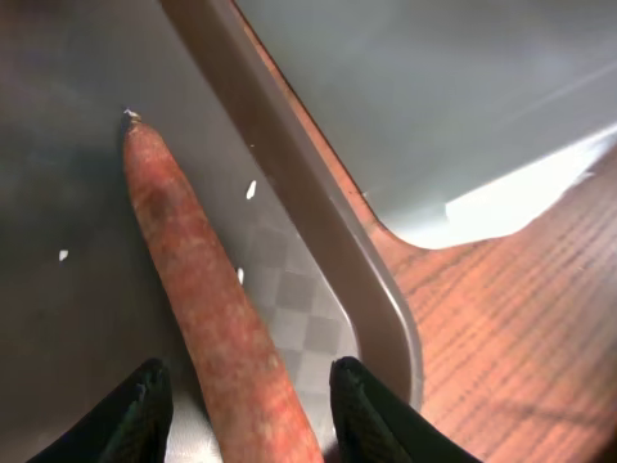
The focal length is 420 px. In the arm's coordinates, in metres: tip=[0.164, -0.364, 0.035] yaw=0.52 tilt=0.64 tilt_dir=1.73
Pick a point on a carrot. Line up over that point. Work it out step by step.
Carrot: at (262, 430)
Going straight down, the gripper lands at: (227, 366)
Gap right in the picture ~ 0.010 m
Gap up in the picture ~ -0.016 m
Picture right, in the arm's axes = (cos(yaw), sin(yaw)) = (cos(0.52), sin(0.52)) = (0.868, 0.497)
Picture up, in the arm's axes = (-sin(yaw), cos(yaw)) = (-0.497, 0.868)
Move = gap right * picture right + gap up * picture up = 0.010 * (0.868, 0.497) + (-0.016) * (-0.497, 0.868) = (0.017, -0.009) m
Target = tip + move = (0.164, -0.364) + (0.017, -0.009) = (0.181, -0.373) m
Length of the move = sqrt(0.017**2 + (-0.009)**2) = 0.019 m
Lined up to begin with (within 0.02 m)? 0.019 < 0.02, so yes
